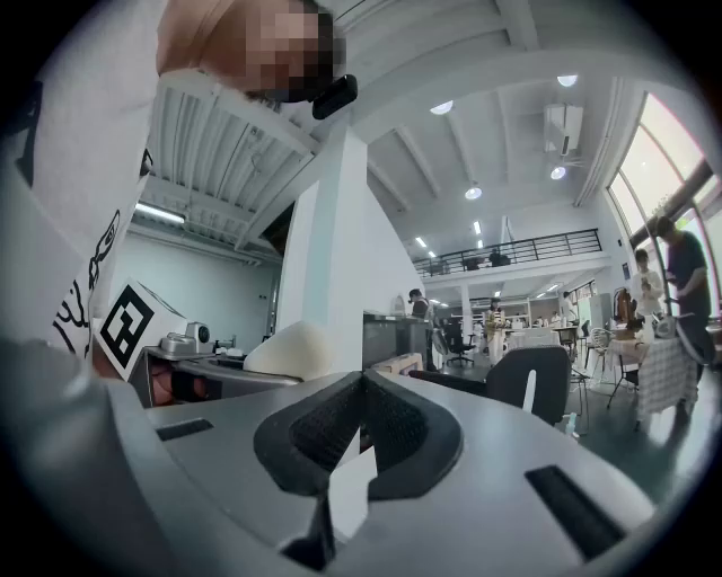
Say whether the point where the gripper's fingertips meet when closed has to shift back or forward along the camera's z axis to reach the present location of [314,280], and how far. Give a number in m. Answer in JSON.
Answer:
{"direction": "forward", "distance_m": 0.692}

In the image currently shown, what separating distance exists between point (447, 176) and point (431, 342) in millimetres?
4812

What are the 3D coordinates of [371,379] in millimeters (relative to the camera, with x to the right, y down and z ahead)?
(4, 55, 94)

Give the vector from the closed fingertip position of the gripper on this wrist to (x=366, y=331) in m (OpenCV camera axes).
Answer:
(0.017, 0.267, 1.091)

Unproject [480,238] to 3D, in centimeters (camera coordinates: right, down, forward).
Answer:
(422.6, -179.8, 545.3)

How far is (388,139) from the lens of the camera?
327.3 cm

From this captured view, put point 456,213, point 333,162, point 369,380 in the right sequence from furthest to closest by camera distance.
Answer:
point 456,213, point 333,162, point 369,380

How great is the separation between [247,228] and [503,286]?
23.191 feet

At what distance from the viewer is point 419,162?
3.80 meters

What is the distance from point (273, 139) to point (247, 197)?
108.4cm

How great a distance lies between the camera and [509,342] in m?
2.28

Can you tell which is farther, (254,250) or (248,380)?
(254,250)

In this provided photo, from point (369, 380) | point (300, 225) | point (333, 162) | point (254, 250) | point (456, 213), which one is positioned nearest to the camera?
point (369, 380)

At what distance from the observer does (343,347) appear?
29.16 inches

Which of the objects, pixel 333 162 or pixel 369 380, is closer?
pixel 369 380

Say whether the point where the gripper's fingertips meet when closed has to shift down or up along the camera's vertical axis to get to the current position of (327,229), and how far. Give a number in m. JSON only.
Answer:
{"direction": "up", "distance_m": 0.339}

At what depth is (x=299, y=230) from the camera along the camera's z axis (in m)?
1.66

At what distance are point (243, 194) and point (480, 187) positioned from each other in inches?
242.94

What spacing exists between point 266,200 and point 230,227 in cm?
141.6

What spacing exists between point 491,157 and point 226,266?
23.225 ft

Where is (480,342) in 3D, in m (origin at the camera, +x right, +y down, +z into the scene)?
(2.909, 1.385, 3.732)

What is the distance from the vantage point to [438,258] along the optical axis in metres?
6.18

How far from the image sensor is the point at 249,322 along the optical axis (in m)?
3.19

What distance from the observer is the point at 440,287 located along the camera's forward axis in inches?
226.47

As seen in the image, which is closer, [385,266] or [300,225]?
[300,225]

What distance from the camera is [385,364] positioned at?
1053mm

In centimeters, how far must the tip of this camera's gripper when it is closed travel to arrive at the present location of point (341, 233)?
77.5
